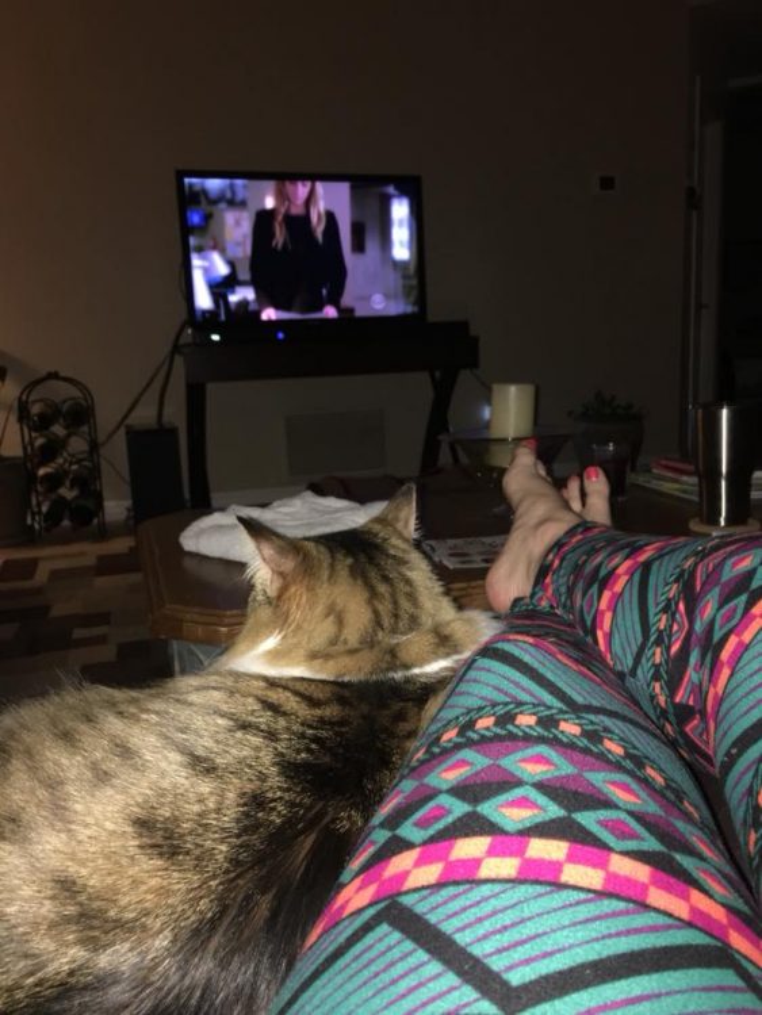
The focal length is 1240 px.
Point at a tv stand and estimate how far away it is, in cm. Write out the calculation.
Position in the image: (325, 362)
Endpoints: (187, 394), (477, 351)
Apparent span = √((477 − 187)² + (394 − 351)²) = 293 px
Real span ≈ 91.9 cm
Depth = focal length × real span / apparent span = 1240 × 91.9 / 293 = 388.9 cm
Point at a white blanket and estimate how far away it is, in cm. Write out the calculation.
Position in the image: (278, 517)
Endpoints: (180, 542), (386, 501)
Apparent span = √((386 − 180)² + (542 − 501)²) = 210 px
Real span ≈ 36.8 cm
Depth = focal length × real span / apparent span = 1240 × 36.8 / 210 = 217.3 cm
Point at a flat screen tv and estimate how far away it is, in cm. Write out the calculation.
Position in the image: (301, 251)
Endpoints: (182, 245), (422, 253)
Apparent span = √((422 − 182)² + (253 − 245)²) = 240 px
Real span ≈ 76.6 cm
Depth = focal length × real span / apparent span = 1240 × 76.6 / 240 = 395.8 cm
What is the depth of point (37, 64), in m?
3.760
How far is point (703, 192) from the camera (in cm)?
466.0
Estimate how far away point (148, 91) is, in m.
3.869
